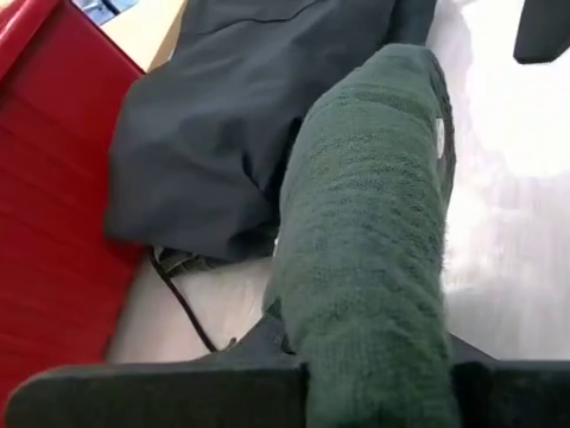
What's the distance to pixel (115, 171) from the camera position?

Roughly 34.3 cm from the viewpoint.

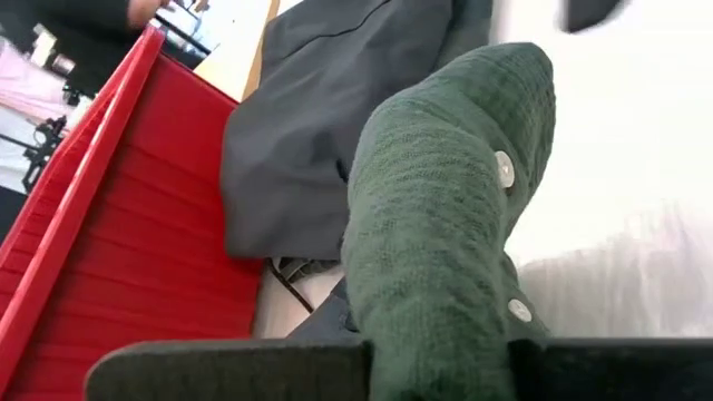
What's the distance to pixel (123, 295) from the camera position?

Roughly 29.5 cm from the viewpoint.

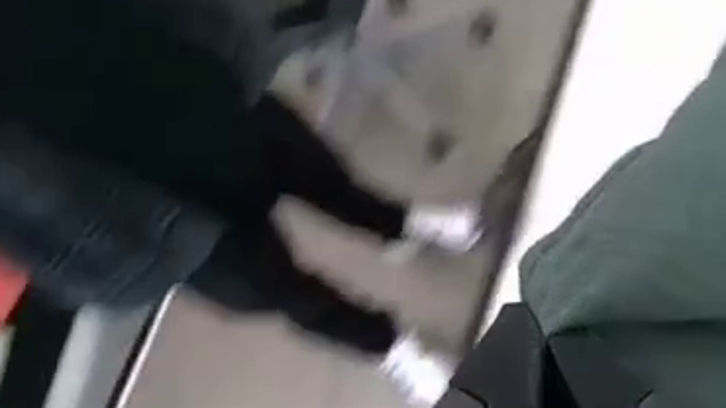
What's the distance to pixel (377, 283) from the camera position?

Roughly 164.4 cm from the viewpoint.

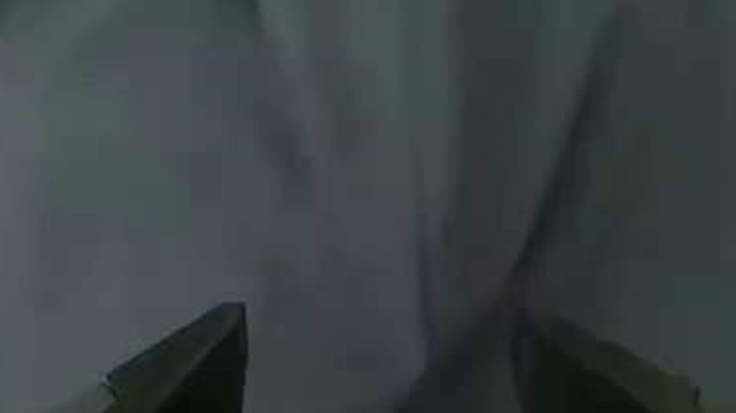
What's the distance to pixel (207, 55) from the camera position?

Roughly 21.1 cm from the viewpoint.

